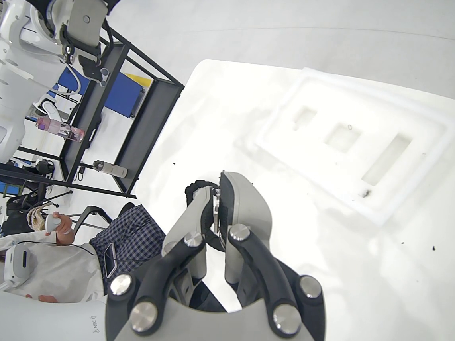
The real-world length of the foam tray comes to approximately 307 millimetres.
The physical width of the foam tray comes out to 214 millimetres.
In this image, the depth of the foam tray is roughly 331 millimetres.
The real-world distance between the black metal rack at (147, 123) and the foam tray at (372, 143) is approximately 1258 millimetres.
